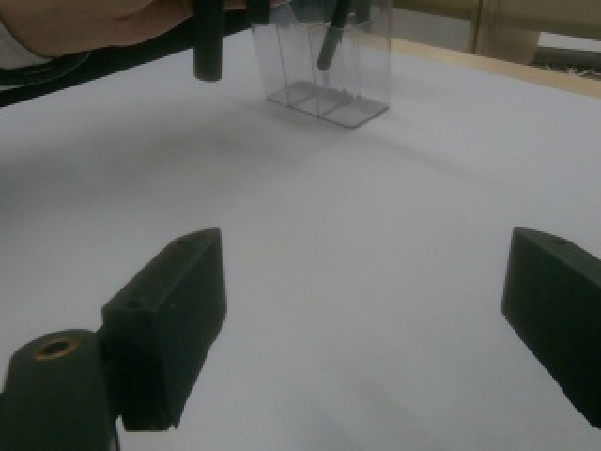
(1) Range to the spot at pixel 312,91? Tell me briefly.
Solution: Somewhere near 373 mm.
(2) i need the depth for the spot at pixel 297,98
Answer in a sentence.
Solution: It's about 395 mm away.
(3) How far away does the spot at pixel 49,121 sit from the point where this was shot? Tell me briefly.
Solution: Around 448 mm.
